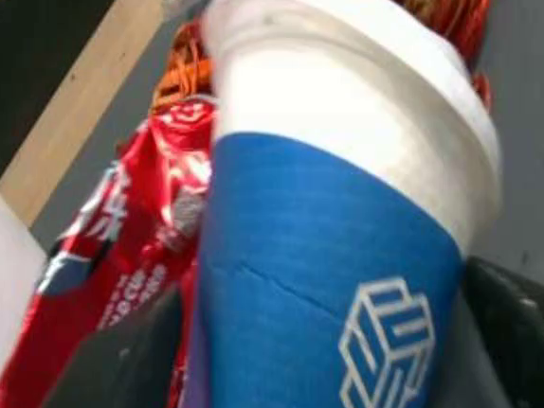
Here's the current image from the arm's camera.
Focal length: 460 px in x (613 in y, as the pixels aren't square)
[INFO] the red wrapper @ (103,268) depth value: 159 millimeters
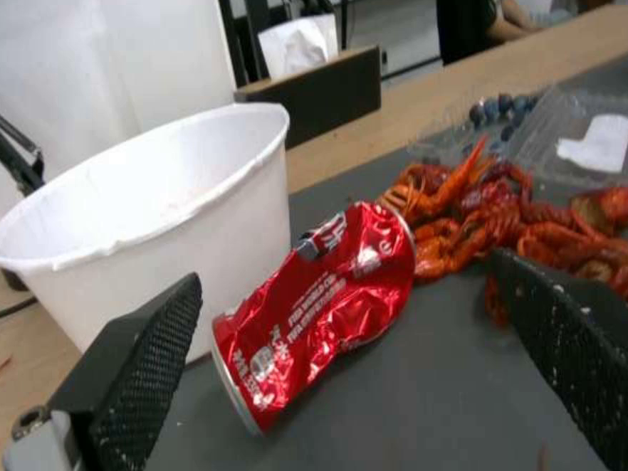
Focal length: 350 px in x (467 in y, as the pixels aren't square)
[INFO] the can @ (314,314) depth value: 191 millimeters
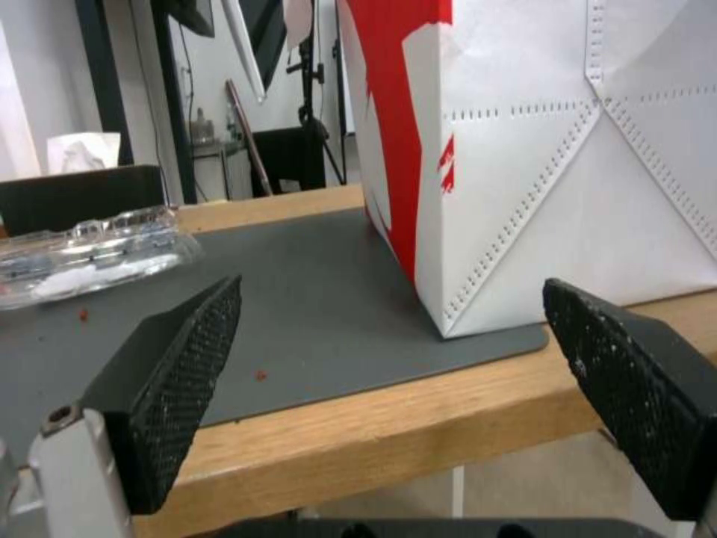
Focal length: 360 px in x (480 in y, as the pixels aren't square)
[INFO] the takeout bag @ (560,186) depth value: 189 millimeters
